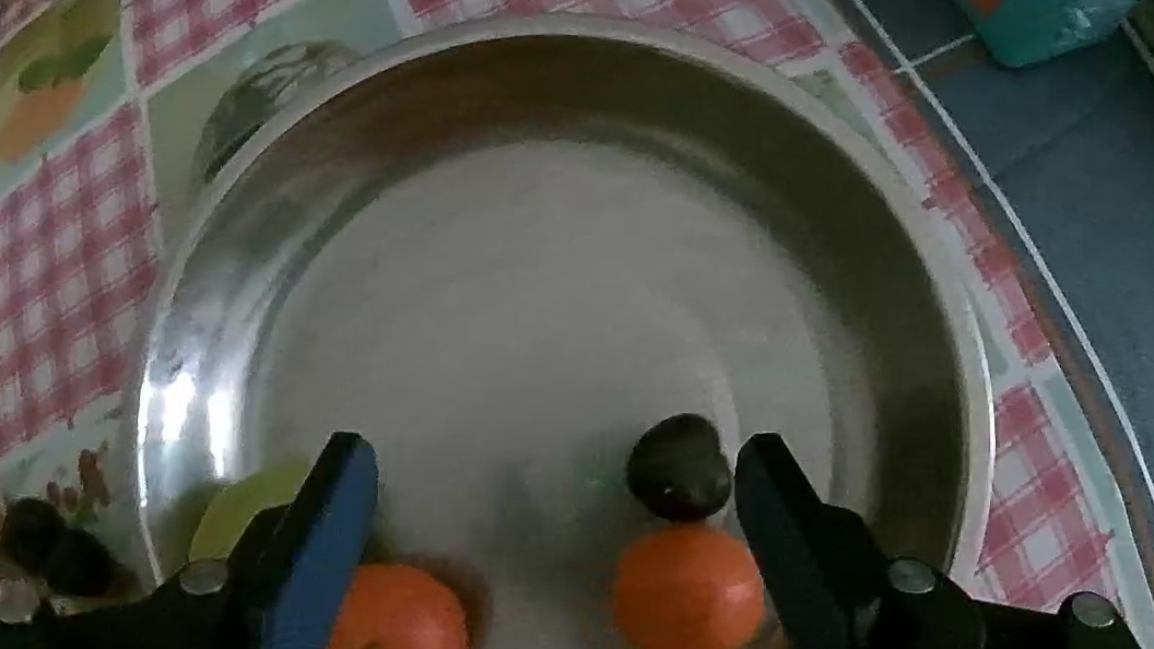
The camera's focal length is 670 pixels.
What does the dark fruit at (678, 470) measure across? (in m) -> roughly 0.024 m
At what distance from the camera does the dark fruit at (678, 470) appear? (in m) -> Its depth is about 0.152 m.
Depth estimate for the steel bowl at (514, 244), please. (in m) -> The depth is 0.196 m.
